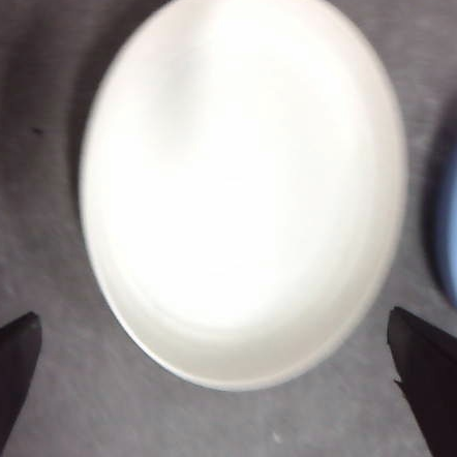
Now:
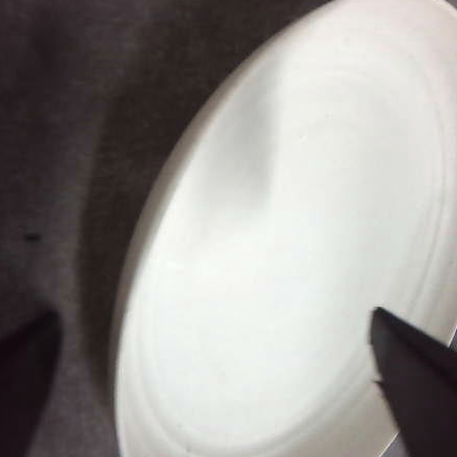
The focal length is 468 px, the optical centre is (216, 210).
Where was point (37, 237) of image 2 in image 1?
[40, 131]
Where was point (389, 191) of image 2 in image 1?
[311, 139]
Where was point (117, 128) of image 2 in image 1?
[84, 71]
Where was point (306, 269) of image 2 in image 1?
[242, 190]
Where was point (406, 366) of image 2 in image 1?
on the gripper
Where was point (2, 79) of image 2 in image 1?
[16, 38]
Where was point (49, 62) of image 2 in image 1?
[41, 31]
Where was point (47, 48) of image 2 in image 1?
[40, 23]
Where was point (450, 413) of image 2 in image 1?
on the gripper
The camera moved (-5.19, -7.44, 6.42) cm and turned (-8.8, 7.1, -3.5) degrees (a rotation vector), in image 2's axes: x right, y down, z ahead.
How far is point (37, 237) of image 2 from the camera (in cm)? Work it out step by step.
Match in image 1: (40, 131)
Lens distortion: small
Corrected for the turn = (40, 131) rotated by (8.8, -7.1, 3.5) degrees = (-31, 34)
Shift in y = 34 − 237 = -203 px
Pixels from centre = 34 − 210 = -176 px
Depth = (focal length × move down − pixels from centre × move ahead) ÷ shift = (468 × (-7.44) − (-176) × 6.42) ÷ (-203) = (-3481.92 − (-1129.92)) ÷ (-203) = -2352 ÷ (-203) = 11.6 cm
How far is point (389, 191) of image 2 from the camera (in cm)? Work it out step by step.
Match in image 1: (311, 139)
Lens distortion: small
Corrected for the turn = (311, 139) rotated by (8.8, -7.1, 3.5) degrees = (260, 69)
Shift in x = 260 − 389 = -129 px
Pixels from centre = 260 − 216 = 44 px
Depth = (focal length × move right − pixels from centre × move ahead) ÷ shift = (468 × (-5.19) − 44 × 6.42) ÷ (-129) = (-2428.92 − 282.48) ÷ (-129) = -2711.4 ÷ (-129) = 21.0 cm
